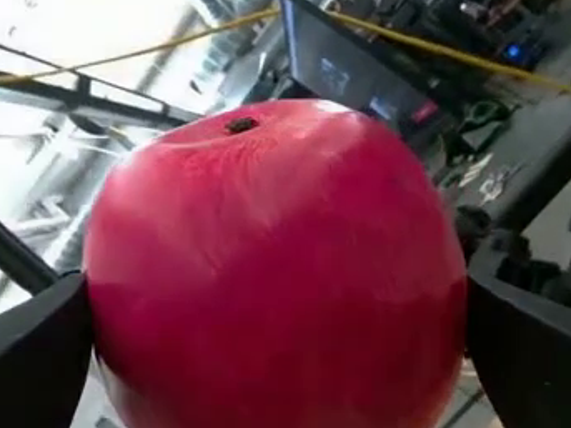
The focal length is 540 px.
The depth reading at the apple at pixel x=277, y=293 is 0.08 m.
